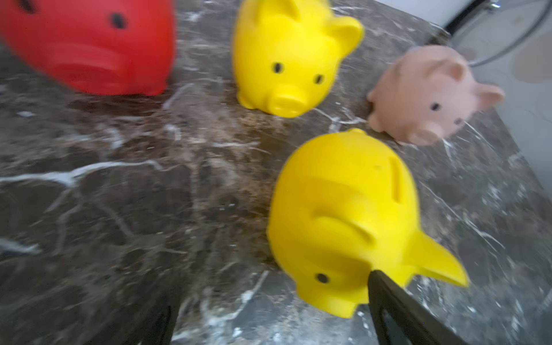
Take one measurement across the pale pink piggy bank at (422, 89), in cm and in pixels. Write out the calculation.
Actual size ≈ 10.7 cm
Opposite edges: (400, 57), (453, 133)
Apparent size = √((453 - 400)² + (133 - 57)²) = 93 px
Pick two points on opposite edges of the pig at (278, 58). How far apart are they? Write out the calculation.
Actual size ≈ 9.5 cm
Opposite edges: (233, 58), (342, 58)
Apparent size = 342 - 233 = 109 px
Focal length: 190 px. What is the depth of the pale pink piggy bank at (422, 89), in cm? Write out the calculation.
Depth = focal length · actual size / apparent size = 190 · 10.7 / 93 = 21.9 cm
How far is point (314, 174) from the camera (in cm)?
11.8
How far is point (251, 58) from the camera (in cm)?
15.3
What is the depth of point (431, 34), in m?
0.506
